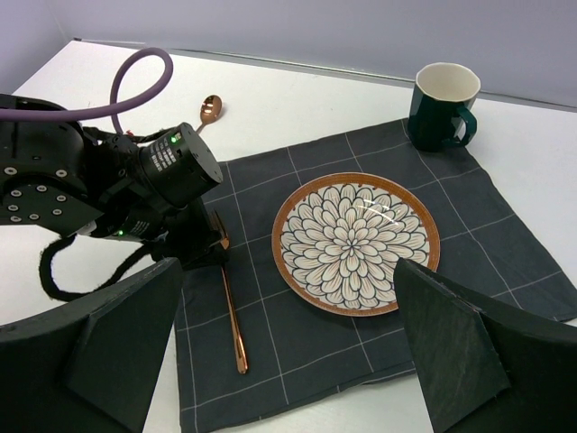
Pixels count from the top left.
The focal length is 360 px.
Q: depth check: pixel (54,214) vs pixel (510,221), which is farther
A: Looks like pixel (510,221).
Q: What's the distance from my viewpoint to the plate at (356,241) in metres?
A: 0.466 m or so.
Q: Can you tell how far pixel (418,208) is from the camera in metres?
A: 0.460 m.
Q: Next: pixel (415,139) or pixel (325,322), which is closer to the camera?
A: Pretty sure it's pixel (325,322).
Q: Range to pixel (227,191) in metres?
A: 0.535 m, roughly.
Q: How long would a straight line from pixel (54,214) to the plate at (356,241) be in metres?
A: My estimate is 0.340 m.
